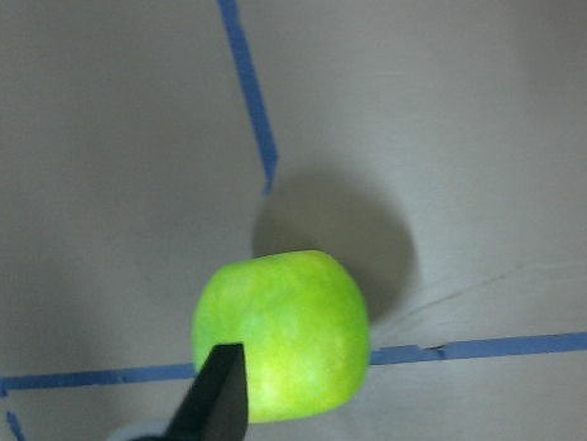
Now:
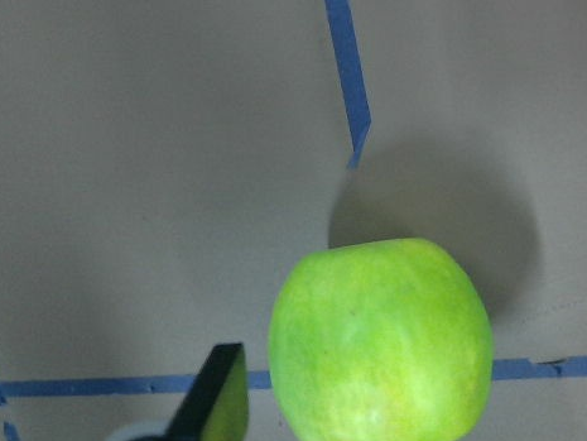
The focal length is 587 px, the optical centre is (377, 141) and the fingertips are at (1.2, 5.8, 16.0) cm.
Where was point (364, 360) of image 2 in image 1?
[252, 346]
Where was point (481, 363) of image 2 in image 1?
[351, 347]
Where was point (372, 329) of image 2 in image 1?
[259, 323]
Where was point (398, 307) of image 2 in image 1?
[280, 306]
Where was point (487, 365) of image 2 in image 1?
[362, 350]
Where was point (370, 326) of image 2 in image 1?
[257, 321]
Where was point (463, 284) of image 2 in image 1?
[341, 286]
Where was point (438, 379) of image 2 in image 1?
[309, 359]
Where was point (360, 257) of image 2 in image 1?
[257, 267]
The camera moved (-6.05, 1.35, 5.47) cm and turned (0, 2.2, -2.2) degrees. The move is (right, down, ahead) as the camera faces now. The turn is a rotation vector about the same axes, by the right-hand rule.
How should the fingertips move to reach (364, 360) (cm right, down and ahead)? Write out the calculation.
Match in image 1: (252, 346)
Lens distortion: small
With the camera's turn undone = (252, 346) rotated by (0, -2.2, 2.2) degrees = (220, 342)
Parallax in x = 220 - 364 = -144 px
Pixels from centre = 220 - 377 = -157 px
Depth = (focal length * move right - pixels from centre * move ahead) / parallax = (587 * (-6.05) - (-157) * 5.47) / (-144) = (-3551.35 - (-858.79)) / (-144) = -2692.56 / (-144) = 18.7 cm
Right of the camera = (x - centre x) * depth / focal length = (364 - 377) * 18.7 / 587 = -0.4 cm
Down from the camera = (y - centre y) * depth / focal length = (360 - 141) * 18.7 / 587 = 7.0 cm
From the fingertips = (right, down, depth) - fingertips = (-0.4, 7.0, 18.7) - (1.2, 5.8, 16.0) = (-1.6, 1.2, 2.7) cm
Between the fingers? no
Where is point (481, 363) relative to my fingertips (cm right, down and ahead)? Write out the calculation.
Match in image 1: (351, 347)
Lens distortion: small
With the camera's turn undone = (351, 347) rotated by (0, -2.2, 2.2) degrees = (320, 346)
Parallax in x = 320 - 481 = -161 px
Pixels from centre = 320 - 377 = -57 px
Depth = (focal length * move right - pixels from centre * move ahead) / parallax = (587 * (-6.05) - (-57) * 5.47) / (-161) = (-3551.35 - (-311.79)) / (-161) = -3239.56 / (-161) = 20.1 cm
Right of the camera = (x - centre x) * depth / focal length = (481 - 377) * 20.1 / 587 = 3.6 cm
Down from the camera = (y - centre y) * depth / focal length = (363 - 141) * 20.1 / 587 = 7.6 cm
From the fingertips = (right, down, depth) - fingertips = (3.6, 7.6, 20.1) - (1.2, 5.8, 16.0) = (2.4, 1.8, 4.1) cm
Between the fingers? no
